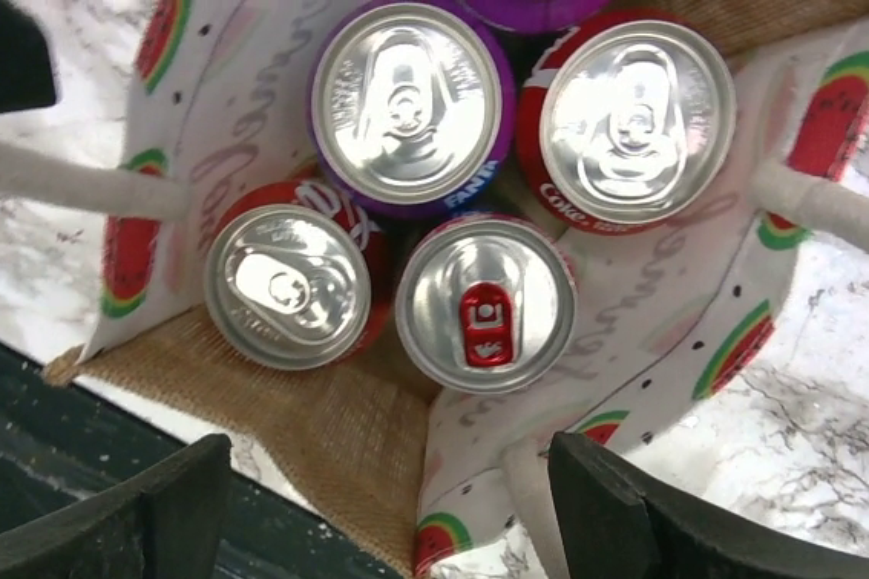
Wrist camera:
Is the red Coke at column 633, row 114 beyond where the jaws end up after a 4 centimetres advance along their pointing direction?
Yes
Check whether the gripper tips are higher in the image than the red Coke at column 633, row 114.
No.
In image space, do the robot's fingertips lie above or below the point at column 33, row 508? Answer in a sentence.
The robot's fingertips appear above the point at column 33, row 508 in the camera image.
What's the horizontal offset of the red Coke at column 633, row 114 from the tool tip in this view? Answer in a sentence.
Centering the tool tip on the red Coke at column 633, row 114 calls for a sideways translation of 6.9 centimetres right.
